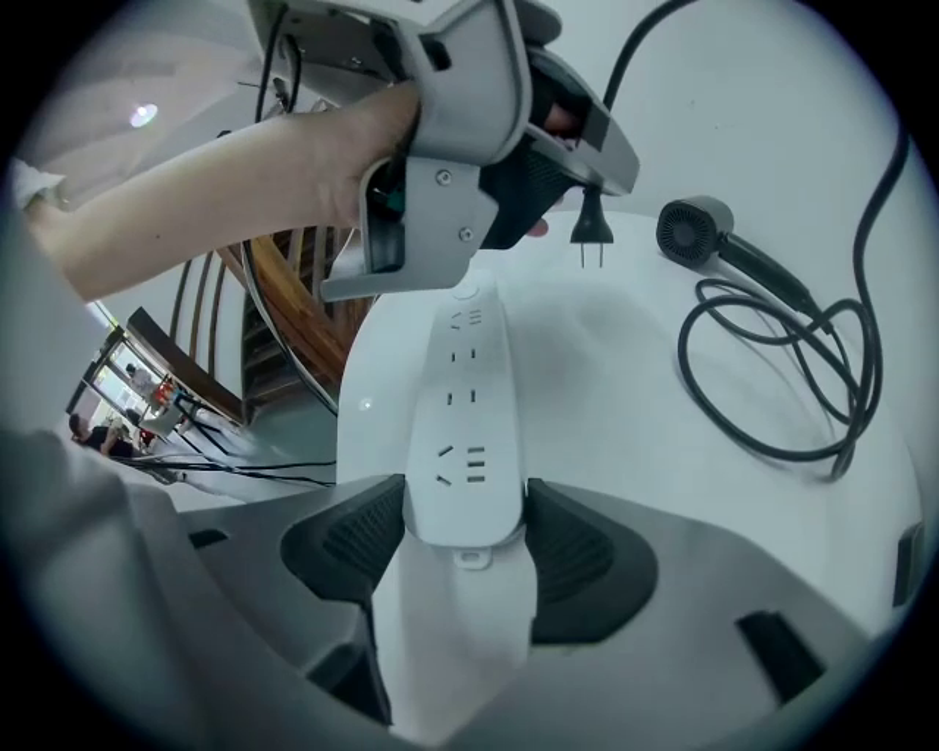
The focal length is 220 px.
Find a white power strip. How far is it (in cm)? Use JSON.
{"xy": [467, 427], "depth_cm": 10.3}
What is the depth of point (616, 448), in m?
0.106
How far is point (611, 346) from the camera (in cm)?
14.7
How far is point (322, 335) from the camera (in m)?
1.003
